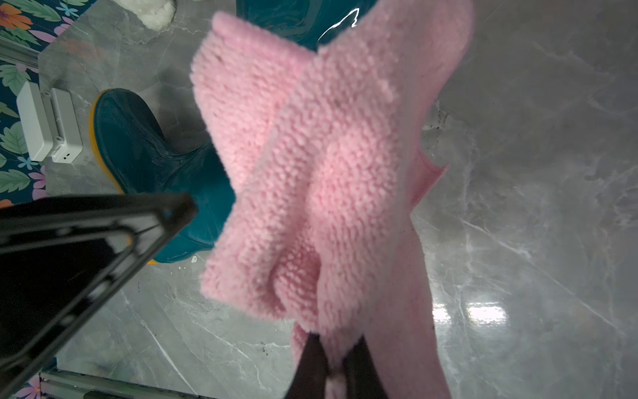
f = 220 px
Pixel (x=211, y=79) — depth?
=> ~2.6 in
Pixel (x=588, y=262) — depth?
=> ~7.0 in
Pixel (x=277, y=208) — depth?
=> ~2.5 in
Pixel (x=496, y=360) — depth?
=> ~7.9 in
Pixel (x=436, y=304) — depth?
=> ~8.6 in
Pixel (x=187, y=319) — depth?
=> ~14.0 in
